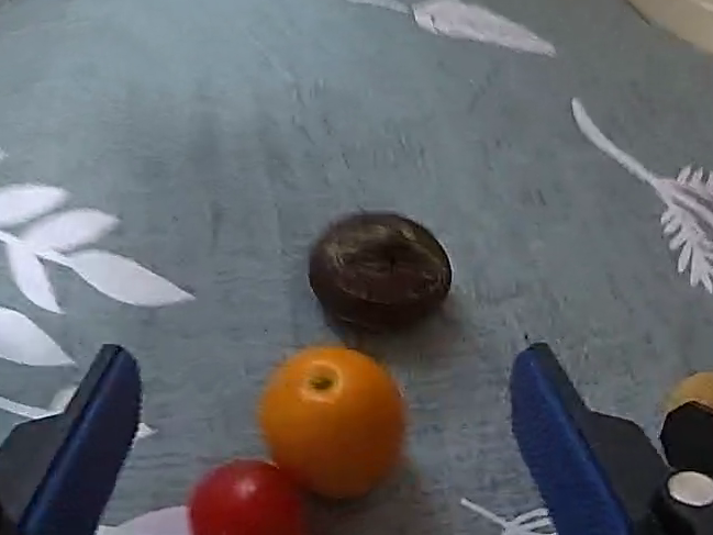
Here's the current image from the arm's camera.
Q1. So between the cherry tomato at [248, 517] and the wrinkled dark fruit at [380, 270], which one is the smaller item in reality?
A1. cherry tomato

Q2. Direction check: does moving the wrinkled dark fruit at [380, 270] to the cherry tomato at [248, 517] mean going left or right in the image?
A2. left

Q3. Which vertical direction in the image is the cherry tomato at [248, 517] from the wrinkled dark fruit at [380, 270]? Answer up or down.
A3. down

